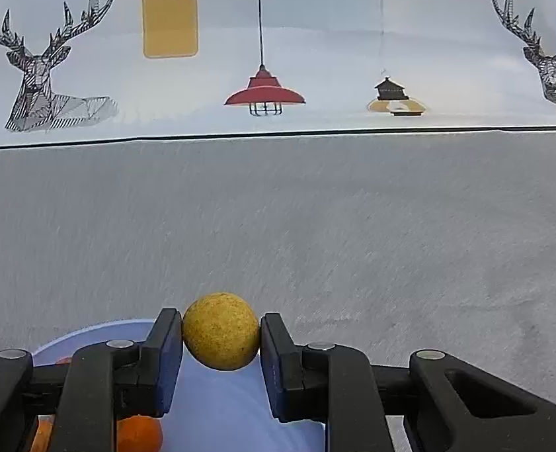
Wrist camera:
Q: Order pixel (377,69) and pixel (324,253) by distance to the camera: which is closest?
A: pixel (324,253)
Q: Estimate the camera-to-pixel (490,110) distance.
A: approximately 49.2 centimeters
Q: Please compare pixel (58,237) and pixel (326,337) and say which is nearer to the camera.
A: pixel (326,337)
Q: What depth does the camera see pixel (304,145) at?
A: approximately 44.2 centimeters
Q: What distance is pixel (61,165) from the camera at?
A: approximately 41.3 centimeters
